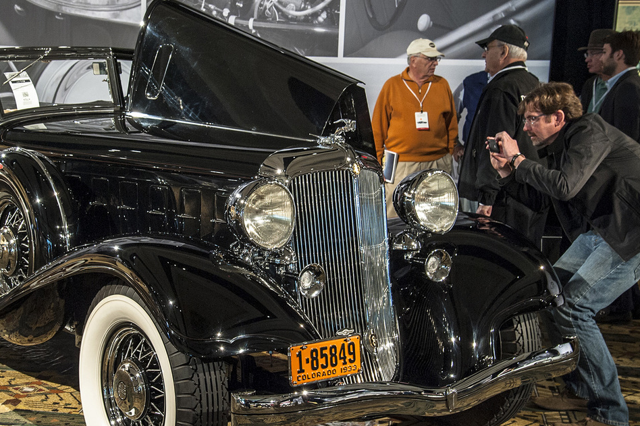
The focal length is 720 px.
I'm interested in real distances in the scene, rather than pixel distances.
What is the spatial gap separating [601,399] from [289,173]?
1.69 metres

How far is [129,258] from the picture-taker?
7.46 feet

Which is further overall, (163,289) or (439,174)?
(439,174)

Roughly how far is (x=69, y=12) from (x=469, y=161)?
4.36m

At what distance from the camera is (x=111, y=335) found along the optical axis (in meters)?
2.49

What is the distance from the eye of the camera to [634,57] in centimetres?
476

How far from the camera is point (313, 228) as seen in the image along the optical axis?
253 cm

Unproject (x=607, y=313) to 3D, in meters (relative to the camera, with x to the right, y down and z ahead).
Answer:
(1.83, 0.65, 4.83)

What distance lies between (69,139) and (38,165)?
0.21 metres

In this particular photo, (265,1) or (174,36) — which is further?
(265,1)

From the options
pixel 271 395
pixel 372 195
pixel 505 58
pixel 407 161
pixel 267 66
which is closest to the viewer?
pixel 271 395

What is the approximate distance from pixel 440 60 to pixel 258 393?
5.82 m

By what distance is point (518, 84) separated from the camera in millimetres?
4246

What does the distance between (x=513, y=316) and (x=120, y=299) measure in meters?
1.46

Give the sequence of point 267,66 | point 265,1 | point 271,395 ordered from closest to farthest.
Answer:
1. point 271,395
2. point 267,66
3. point 265,1

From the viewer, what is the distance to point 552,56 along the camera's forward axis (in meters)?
7.42

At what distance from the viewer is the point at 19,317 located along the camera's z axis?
9.19ft

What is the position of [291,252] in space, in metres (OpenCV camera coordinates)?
(-0.10, 0.14, 2.48)

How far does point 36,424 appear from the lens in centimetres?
290

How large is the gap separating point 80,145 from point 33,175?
0.78 feet

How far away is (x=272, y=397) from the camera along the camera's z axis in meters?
2.08

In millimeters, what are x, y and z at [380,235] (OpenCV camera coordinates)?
(218, 84, 2680)

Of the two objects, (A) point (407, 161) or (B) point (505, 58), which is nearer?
(B) point (505, 58)
